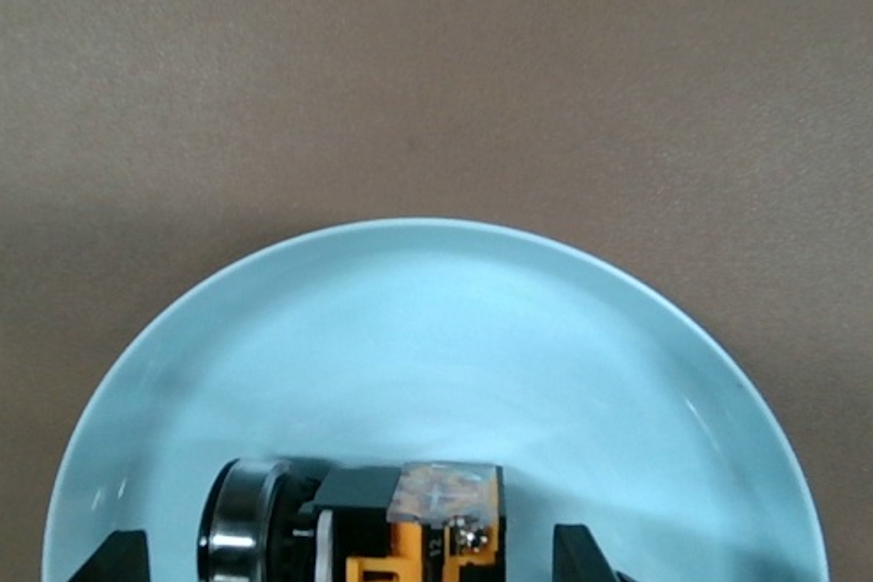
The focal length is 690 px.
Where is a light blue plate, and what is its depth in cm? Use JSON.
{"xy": [395, 341], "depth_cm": 17.1}
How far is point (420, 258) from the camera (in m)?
0.166
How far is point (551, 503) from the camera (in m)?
0.171
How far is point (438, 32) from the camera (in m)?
0.168
